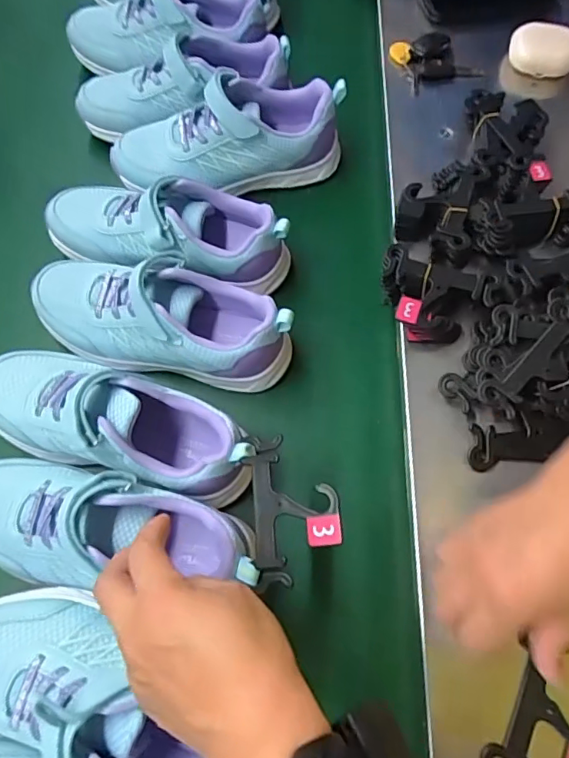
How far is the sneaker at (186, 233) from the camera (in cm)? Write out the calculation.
Edges: (45, 208), (290, 254)
True size across the line of sight ≈ 23.8 cm
Size in pixels = sqrt((290 - 45)^2 + (254 - 208)^2) = 249 px
Focal length ≈ 520 px
Distance = focal length * true size / size in pixels = 520 * 23.8 / 249 = 49.7 cm
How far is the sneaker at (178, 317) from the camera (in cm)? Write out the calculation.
Edges: (31, 292), (293, 345)
True size across the line of sight ≈ 23.6 cm
Size in pixels = sqrt((293 - 31)^2 + (345 - 292)^2) = 267 px
Distance = focal length * true size / size in pixels = 520 * 23.6 / 267 = 46.0 cm
